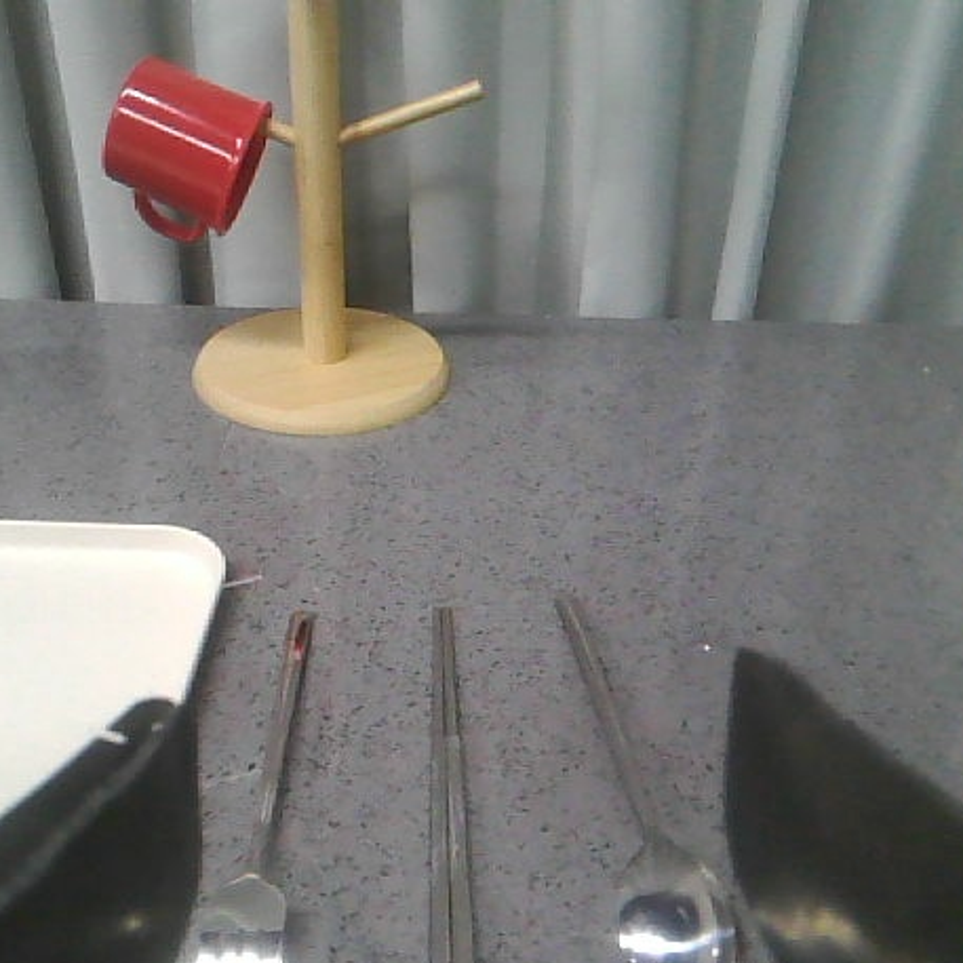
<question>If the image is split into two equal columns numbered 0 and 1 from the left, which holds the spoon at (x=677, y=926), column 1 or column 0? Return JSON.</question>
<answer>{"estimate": "column 1"}</answer>
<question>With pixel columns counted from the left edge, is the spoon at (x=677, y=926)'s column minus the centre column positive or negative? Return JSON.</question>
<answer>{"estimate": "positive"}</answer>
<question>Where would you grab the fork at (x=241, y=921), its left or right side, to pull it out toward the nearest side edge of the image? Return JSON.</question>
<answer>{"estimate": "left"}</answer>
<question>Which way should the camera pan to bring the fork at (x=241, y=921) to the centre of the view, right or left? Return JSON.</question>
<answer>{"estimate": "left"}</answer>
